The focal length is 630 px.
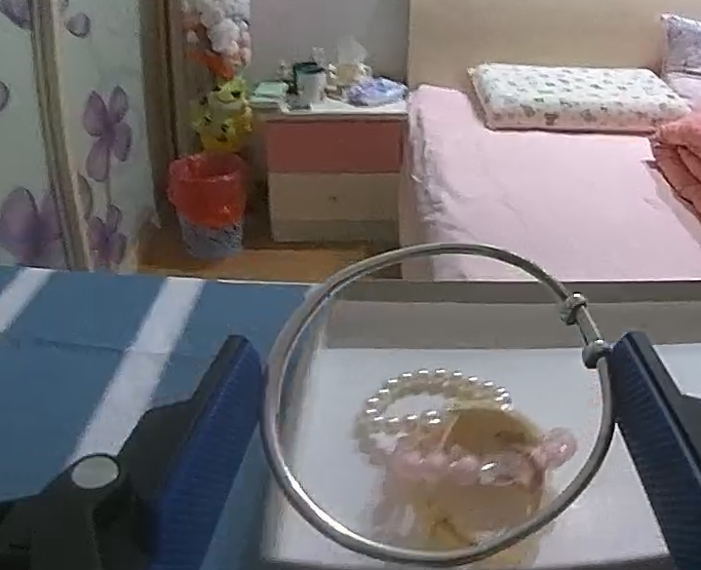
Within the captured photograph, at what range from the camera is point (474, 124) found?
1.77m

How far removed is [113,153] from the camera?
178.1cm

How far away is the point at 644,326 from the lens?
0.37 m

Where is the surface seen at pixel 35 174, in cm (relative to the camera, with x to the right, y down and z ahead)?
(-77.2, -23.8, 138.0)

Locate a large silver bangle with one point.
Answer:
[441, 252]

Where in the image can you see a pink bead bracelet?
[503, 460]

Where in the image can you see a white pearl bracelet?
(441, 393)

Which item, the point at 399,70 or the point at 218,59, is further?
the point at 399,70

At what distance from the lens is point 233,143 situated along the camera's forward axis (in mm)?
2083

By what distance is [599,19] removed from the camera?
1.94 m

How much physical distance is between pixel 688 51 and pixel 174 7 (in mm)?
1828

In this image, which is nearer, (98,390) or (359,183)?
(98,390)

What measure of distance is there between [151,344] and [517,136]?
149.3cm

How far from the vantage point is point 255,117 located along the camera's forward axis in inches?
75.90

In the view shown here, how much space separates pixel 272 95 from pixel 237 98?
0.465 feet

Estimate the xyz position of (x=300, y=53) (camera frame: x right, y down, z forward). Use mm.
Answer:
(-193, -812, 2136)

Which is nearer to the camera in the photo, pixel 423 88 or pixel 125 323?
pixel 125 323

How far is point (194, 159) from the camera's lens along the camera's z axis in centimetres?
204.1

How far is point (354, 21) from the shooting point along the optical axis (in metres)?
2.07

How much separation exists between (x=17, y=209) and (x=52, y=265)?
0.715 ft
